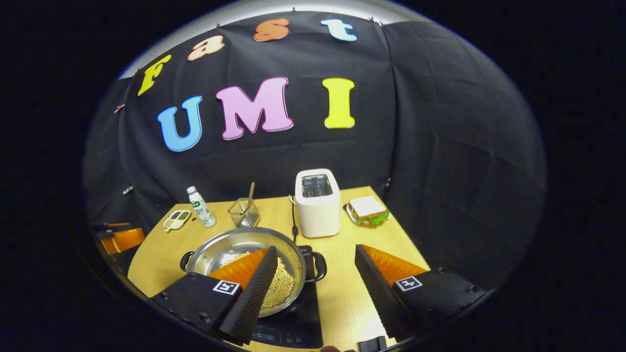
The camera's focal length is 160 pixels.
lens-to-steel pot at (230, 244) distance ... 0.340 m
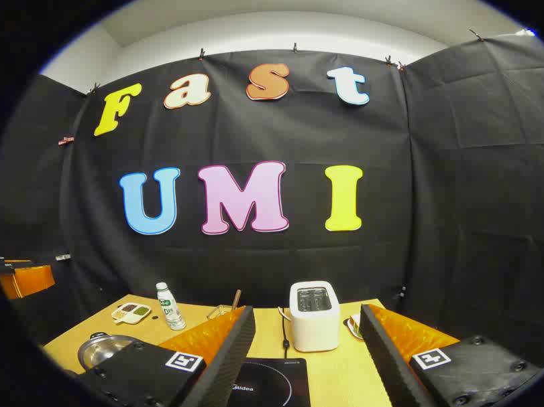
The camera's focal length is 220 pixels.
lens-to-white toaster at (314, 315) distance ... 0.439 m
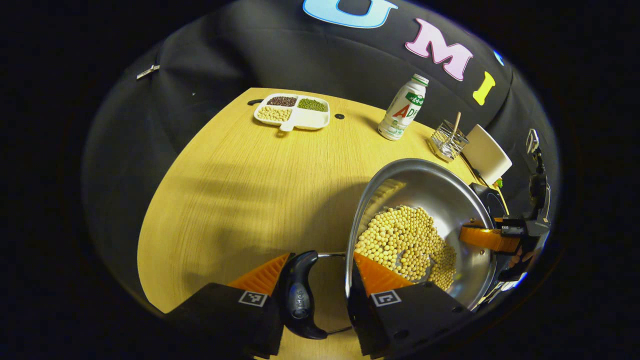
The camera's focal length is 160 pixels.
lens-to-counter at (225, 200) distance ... 0.170 m
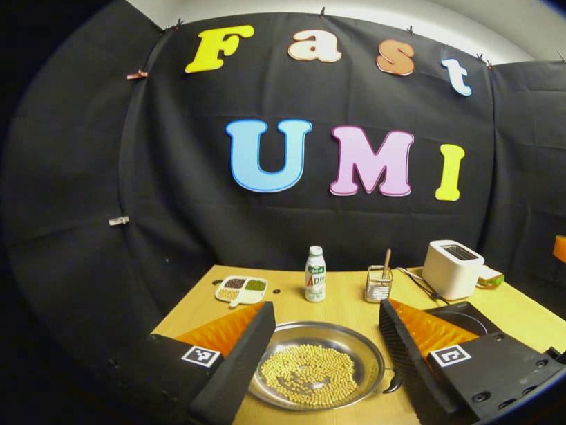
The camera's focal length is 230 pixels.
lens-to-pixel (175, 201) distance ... 0.847 m
